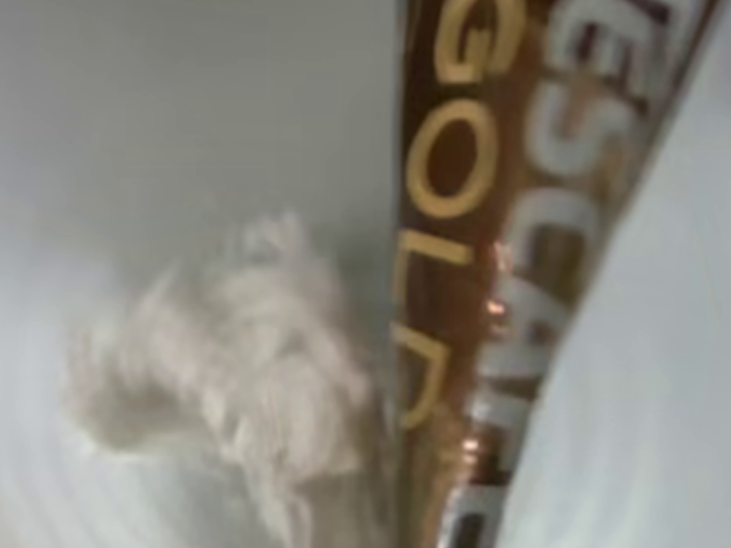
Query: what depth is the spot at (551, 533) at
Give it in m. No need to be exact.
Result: Approx. 0.12 metres
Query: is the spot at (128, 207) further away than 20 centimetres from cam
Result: No
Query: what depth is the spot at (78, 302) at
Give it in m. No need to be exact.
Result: Approx. 0.12 metres
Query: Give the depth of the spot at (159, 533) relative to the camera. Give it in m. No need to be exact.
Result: Approx. 0.13 metres
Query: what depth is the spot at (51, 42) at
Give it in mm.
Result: Approx. 117 millimetres
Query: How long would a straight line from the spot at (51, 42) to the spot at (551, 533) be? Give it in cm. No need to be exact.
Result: Approx. 12 centimetres
